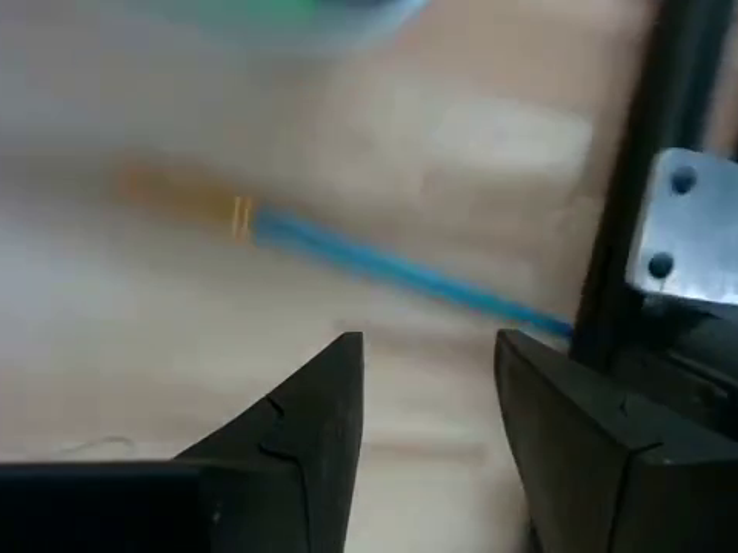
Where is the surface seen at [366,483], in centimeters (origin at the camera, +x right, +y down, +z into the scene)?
(-0.1, 8.2, 19.8)

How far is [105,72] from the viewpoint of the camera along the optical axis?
0.499ft

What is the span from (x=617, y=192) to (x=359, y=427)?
0.457 feet

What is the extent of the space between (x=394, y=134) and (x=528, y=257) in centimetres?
6.9

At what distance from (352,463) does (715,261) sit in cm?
15.2

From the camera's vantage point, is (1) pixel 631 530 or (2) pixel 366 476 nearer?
(1) pixel 631 530

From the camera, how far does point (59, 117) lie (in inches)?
6.02

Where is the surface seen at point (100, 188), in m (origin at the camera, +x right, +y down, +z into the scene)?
(-0.083, -0.028, 0.159)

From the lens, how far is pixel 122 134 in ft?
0.514

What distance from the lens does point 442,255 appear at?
0.183 meters

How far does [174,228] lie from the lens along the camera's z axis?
165mm

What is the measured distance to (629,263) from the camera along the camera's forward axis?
0.556ft

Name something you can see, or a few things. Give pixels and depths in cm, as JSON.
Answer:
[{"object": "thin blue-and-orange brush", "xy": [365, 266], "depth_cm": 17.9}]

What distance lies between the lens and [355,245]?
6.94 inches

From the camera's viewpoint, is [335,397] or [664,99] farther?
[664,99]

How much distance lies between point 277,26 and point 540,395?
133mm

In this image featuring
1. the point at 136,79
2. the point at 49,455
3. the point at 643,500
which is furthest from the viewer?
the point at 49,455

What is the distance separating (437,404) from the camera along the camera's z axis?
0.196 meters
